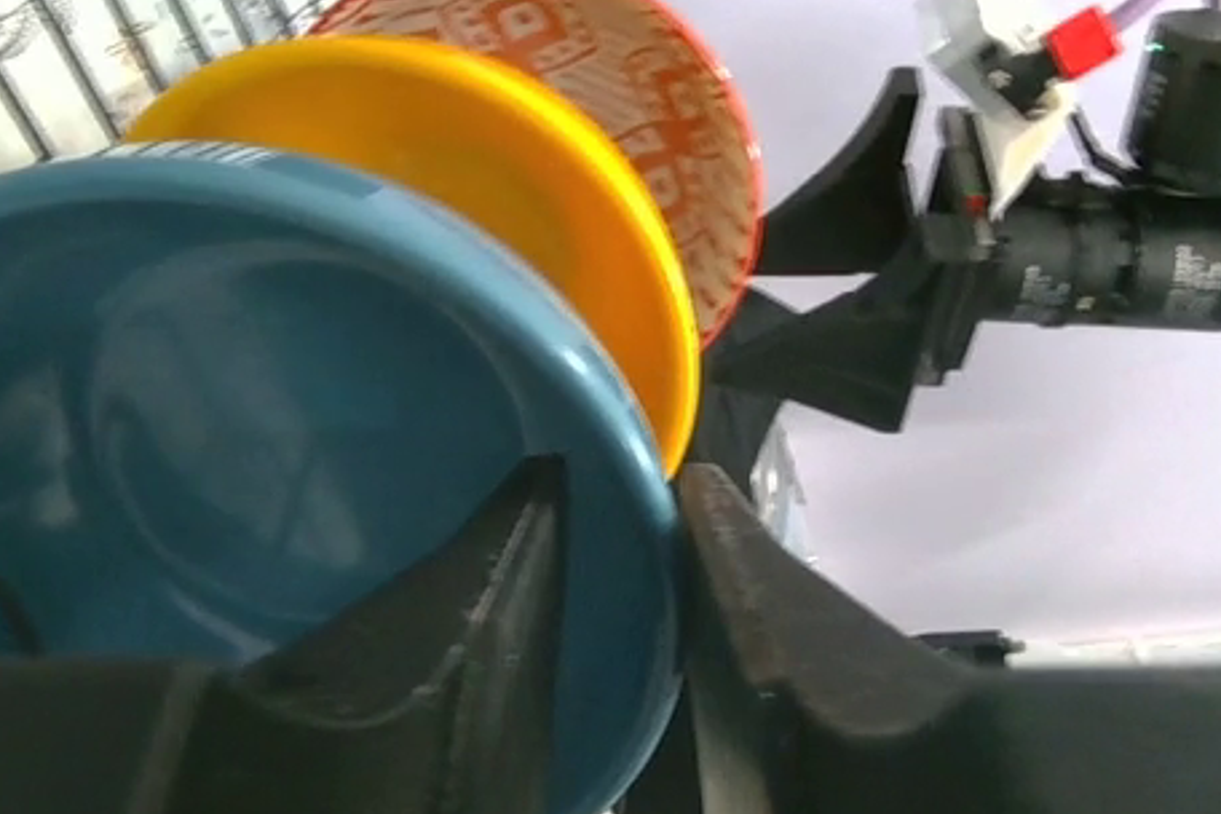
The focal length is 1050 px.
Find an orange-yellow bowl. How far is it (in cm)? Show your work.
Position in the image: (464, 145)
Endpoints: (239, 51), (696, 335)
Size in the image = √((696 − 239)² + (335 − 51)²) = 538 px
Actual size ≈ 8.6 cm
Distance = focal length × actual size / size in the image = 1050 × 8.6 / 538 = 16.8 cm
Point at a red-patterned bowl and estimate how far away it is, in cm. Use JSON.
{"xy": [638, 81], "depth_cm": 26.1}
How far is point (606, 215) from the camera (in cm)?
17.1
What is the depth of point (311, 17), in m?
0.302
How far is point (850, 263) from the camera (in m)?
0.475
